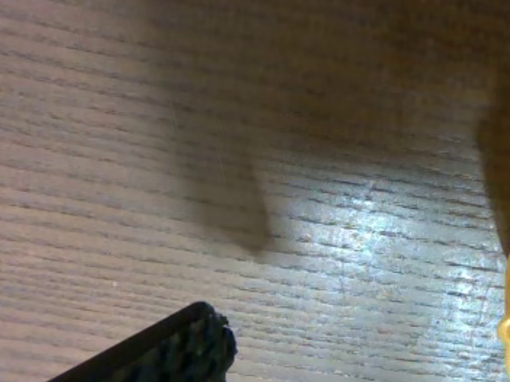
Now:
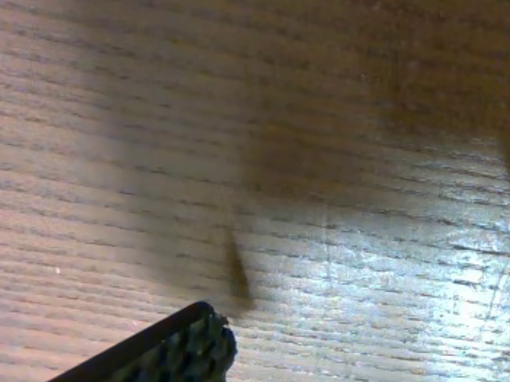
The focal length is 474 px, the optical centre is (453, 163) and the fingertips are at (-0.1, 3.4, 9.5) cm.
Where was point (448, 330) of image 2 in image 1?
[444, 335]
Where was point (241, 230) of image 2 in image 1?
[270, 249]
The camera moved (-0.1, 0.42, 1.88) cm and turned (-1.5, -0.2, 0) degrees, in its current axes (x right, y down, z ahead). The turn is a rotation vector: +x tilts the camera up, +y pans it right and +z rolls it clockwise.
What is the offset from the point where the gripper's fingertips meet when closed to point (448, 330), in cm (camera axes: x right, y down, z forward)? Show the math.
Match in image 1: (444, 335)
Lens distortion: small
Corrected for the turn = (444, 335) rotated by (1.5, 0.2, 0) degrees = (446, 321)
Shift in y = 321 - 330 = -9 px, too small to triangulate
Estimated depth ≈ 10.6 cm
Right of the camera = (x - centre x) × depth / focal length = (448 - 453) × 10.6 / 474 = -0.1 cm
Down from the camera = (y - centre y) × depth / focal length = (330 - 163) × 10.6 / 474 = 3.7 cm
From the fingertips = (right, down, depth) - fingertips = (-0.1, 3.7, 10.6) - (-0.1, 3.4, 9.5) = (0.0, 0.3, 1.1) cm
Would the fingertips close on that exact spot? maybe
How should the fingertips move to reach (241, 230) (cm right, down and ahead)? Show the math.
Match in image 1: (270, 249)
Lens distortion: small
Corrected for the turn = (270, 249) rotated by (1.5, 0.2, 0) degrees = (273, 236)
Shift in x = 273 - 241 = 32 px
Pixels from centre = 273 - 453 = -180 px
Depth = (focal length × move right - pixels from centre × move ahead) / shift = (474 × (-0.1) - (-180) × 1.88) / 32 = (-47.4 - (-338.4)) / 32 = 291 / 32 = 9.1 cm
Right of the camera = (x - centre x) × depth / focal length = (241 - 453) × 9.1 / 474 = -4.1 cm
Down from the camera = (y - centre y) × depth / focal length = (230 - 163) × 9.1 / 474 = 1.3 cm
From the fingertips = (right, down, depth) - fingertips = (-4.1, 1.3, 9.1) - (-0.1, 3.4, 9.5) = (-4.0, -2.1, -0.4) cm
Would the fingertips close on that exact spot? no
